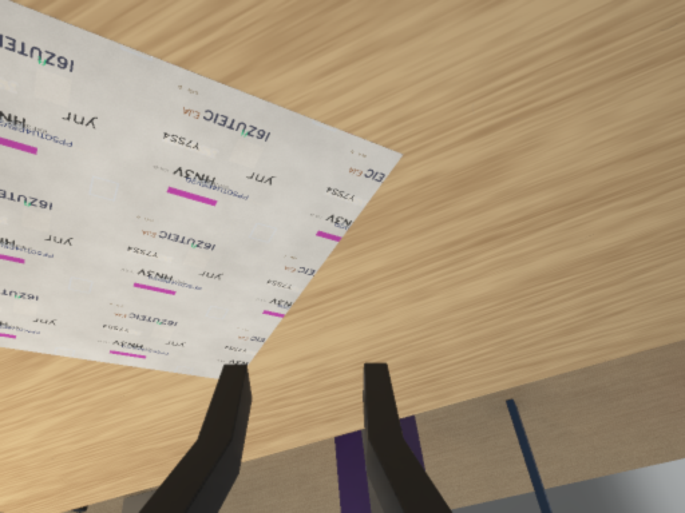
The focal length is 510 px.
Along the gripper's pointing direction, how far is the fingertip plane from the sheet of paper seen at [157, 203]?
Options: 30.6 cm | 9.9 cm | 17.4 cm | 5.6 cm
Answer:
17.4 cm
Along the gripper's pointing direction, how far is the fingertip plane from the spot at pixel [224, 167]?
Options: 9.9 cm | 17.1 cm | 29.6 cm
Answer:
17.1 cm
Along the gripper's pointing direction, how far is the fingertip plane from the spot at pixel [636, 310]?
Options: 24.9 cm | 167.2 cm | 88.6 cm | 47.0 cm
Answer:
24.9 cm
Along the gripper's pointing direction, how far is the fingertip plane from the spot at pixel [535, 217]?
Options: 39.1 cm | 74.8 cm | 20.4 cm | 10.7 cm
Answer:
20.4 cm
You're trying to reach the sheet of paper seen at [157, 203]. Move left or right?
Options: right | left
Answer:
left
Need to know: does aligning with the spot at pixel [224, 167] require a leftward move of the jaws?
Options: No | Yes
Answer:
Yes
